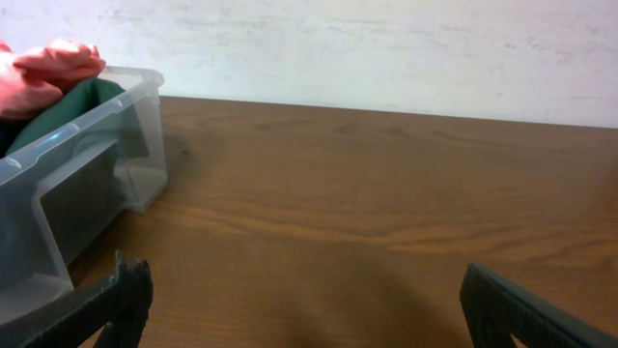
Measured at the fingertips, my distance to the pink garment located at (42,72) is 13 inches.
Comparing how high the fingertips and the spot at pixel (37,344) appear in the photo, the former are higher.
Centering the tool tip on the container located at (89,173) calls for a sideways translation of 8 inches left.
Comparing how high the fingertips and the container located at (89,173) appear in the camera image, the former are lower.
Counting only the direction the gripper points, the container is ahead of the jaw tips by 7 inches.
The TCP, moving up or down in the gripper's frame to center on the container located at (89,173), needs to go 2 inches down.
